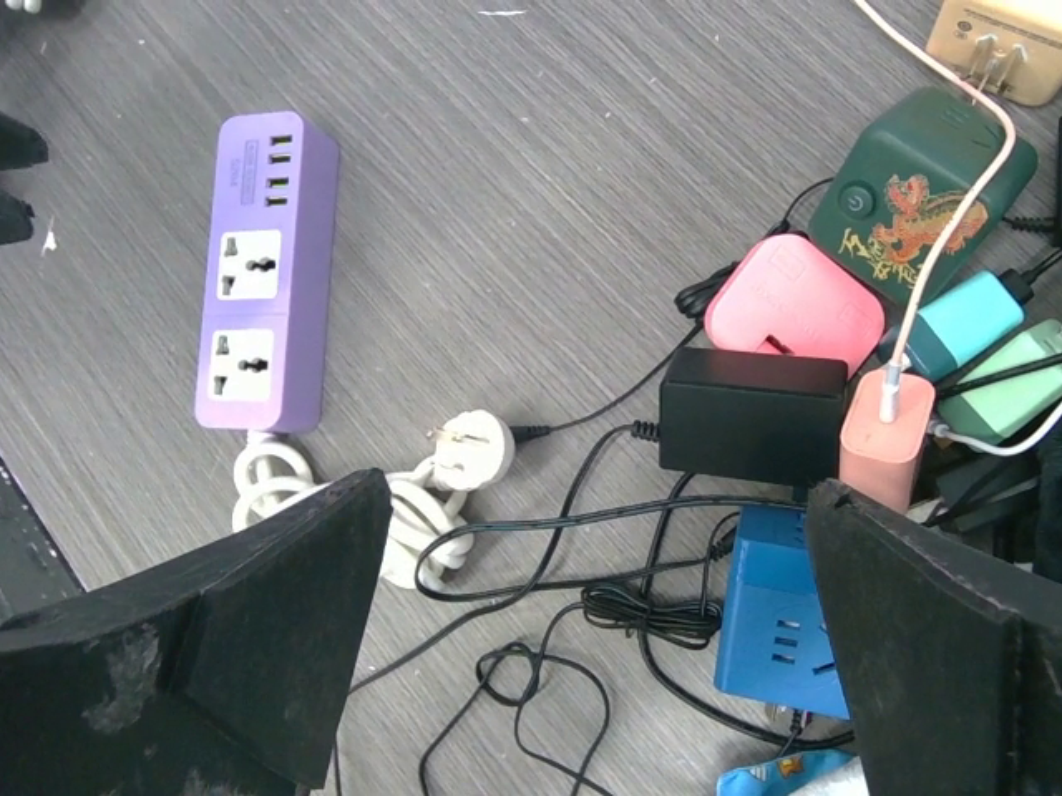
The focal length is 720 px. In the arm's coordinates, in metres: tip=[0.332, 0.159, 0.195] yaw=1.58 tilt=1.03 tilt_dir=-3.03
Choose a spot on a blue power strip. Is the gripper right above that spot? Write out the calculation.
Blue power strip: at (775, 667)
Going straight down, the gripper lands at: (667, 504)
Gap right in the image ≈ 0.042 m
Gap up in the image ≈ -0.057 m
Image right, in the arm's axes = (cos(yaw), sin(yaw)) = (cos(1.58), sin(1.58)) = (-0.009, 1.000)
Image up, in the arm's axes = (-sin(yaw), cos(yaw)) = (-1.000, -0.009)
Move = gap right × image right + gap up × image up = 0.042 × (-0.009, 1.000) + (-0.057) × (-1.000, -0.009) = (0.057, 0.043) m
Goal = tip + move = (0.332, 0.159) + (0.057, 0.043) = (0.389, 0.202) m
Distance to move = √(0.057² + 0.043²) = 0.071 m
Lined up (within 0.02 m)? 0.071 ≥ 0.02, so no
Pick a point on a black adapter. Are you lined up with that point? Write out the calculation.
Black adapter: at (750, 405)
Going straight down, the gripper lands at: (667, 504)
Gap right in the image ≈ 0.036 m
Gap up in the image ≈ 0.037 m
Image right, in the arm's axes = (cos(yaw), sin(yaw)) = (cos(1.58), sin(1.58)) = (-0.009, 1.000)
Image up, in the arm's axes = (-sin(yaw), cos(yaw)) = (-1.000, -0.009)
Move = gap right × image right + gap up × image up = 0.036 × (-0.009, 1.000) + 0.037 × (-1.000, -0.009) = (-0.037, 0.036) m
Goal = tip + move = (0.332, 0.159) + (-0.037, 0.036) = (0.295, 0.195) m
Distance to move = √((-0.037)² + 0.036²) = 0.052 m
Lined up (within 0.02 m)? 0.052 ≥ 0.02, so no
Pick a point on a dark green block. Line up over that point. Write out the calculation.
Dark green block: at (923, 153)
Going straight down, the gripper lands at: (667, 504)
Gap right in the image ≈ 0.097 m
Gap up in the image ≈ 0.119 m
Image right, in the arm's axes = (cos(yaw), sin(yaw)) = (cos(1.58), sin(1.58)) = (-0.009, 1.000)
Image up, in the arm's axes = (-sin(yaw), cos(yaw)) = (-1.000, -0.009)
Move = gap right × image right + gap up × image up = 0.097 × (-0.009, 1.000) + 0.119 × (-1.000, -0.009) = (-0.120, 0.096) m
Goal = tip + move = (0.332, 0.159) + (-0.120, 0.096) = (0.212, 0.255) m
Distance to move = √((-0.120)² + 0.096²) = 0.154 m
Lined up already (within 0.02 m)? 0.154 ≥ 0.02, so no
